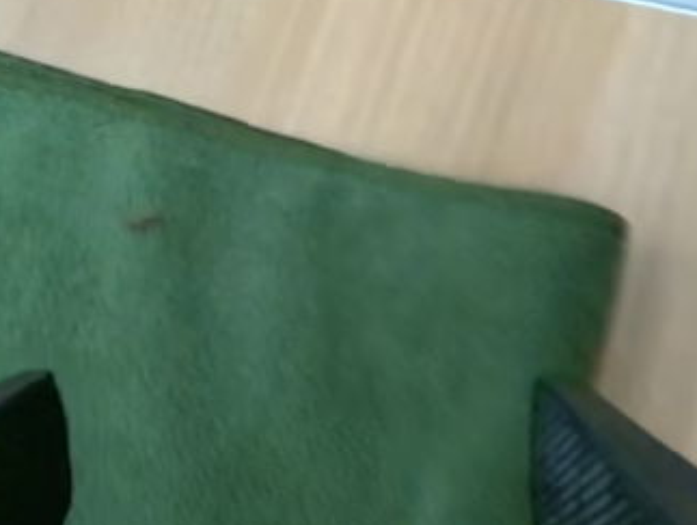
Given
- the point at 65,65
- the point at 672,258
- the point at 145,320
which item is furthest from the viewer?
the point at 65,65

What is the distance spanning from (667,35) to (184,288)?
0.136 metres

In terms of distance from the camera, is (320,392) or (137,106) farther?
(137,106)

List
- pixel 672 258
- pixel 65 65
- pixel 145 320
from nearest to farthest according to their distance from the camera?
pixel 672 258, pixel 145 320, pixel 65 65

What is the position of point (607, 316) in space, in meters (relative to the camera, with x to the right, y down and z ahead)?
(0.058, 0.012, 0.186)

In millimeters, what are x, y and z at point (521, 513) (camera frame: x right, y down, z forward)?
(37, 53, 183)

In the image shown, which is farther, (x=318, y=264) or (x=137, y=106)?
(x=137, y=106)

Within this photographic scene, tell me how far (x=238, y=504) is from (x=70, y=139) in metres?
0.113

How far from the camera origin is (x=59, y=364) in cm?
22.6

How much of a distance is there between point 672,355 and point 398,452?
0.212 ft

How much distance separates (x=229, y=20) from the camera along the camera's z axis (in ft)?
0.786

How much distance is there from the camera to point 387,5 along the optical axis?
223 mm

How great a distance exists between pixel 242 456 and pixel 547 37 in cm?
12.7

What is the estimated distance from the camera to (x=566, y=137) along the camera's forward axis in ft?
0.653

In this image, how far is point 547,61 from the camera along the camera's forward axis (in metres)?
0.205

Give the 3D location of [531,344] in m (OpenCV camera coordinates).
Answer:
(0.042, 0.018, 0.189)

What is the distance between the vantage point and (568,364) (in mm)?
186

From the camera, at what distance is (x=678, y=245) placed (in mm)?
185

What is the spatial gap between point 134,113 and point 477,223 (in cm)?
10.4

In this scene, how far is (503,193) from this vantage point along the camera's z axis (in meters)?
0.199

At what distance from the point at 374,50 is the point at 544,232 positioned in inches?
2.72

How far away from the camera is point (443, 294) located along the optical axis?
7.79 inches
